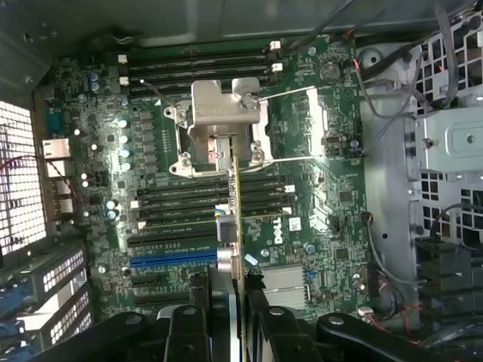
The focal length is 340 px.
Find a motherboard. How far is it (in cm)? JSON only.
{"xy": [142, 165], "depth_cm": 33.2}
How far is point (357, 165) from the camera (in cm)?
33.9
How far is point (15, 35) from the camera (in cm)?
22.3
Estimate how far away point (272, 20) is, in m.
0.293
